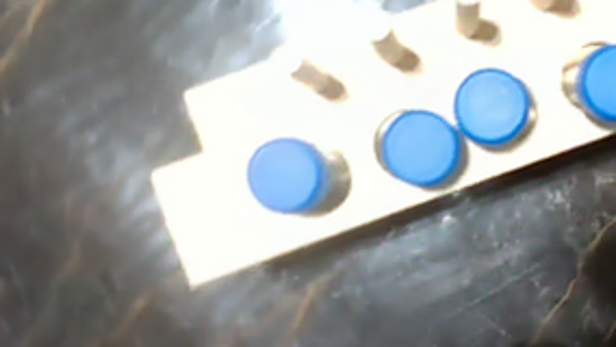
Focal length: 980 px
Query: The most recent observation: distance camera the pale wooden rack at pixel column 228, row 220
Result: 29.0 cm
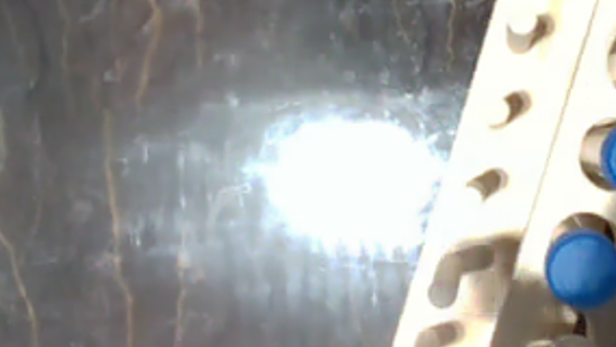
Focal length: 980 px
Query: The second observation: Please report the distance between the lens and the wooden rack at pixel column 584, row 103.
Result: 28.1 cm
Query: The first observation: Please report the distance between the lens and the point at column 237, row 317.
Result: 37.6 cm
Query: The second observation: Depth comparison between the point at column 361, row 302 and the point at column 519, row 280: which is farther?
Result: the point at column 361, row 302
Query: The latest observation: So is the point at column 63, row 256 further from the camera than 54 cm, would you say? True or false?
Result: false
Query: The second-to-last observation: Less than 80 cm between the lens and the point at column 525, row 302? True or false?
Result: true
